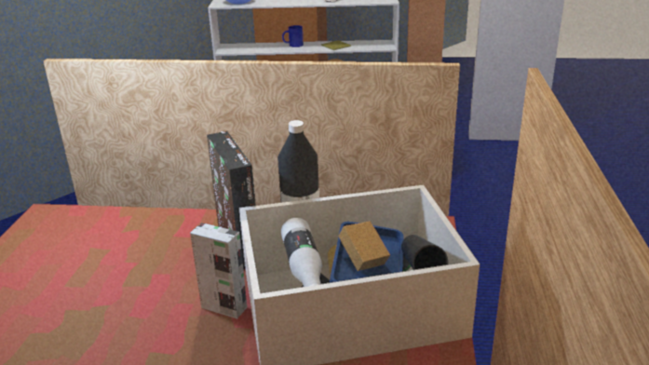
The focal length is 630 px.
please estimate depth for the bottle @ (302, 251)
1.19 metres

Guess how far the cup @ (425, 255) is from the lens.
1.23 metres

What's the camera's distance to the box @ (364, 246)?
1.20 metres

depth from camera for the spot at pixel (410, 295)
1.11 metres

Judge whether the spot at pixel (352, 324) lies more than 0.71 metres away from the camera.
Yep

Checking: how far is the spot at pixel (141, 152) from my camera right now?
1.83 metres

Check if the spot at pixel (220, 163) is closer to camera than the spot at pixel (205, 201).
Yep

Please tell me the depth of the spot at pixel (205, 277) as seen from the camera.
1.24 metres

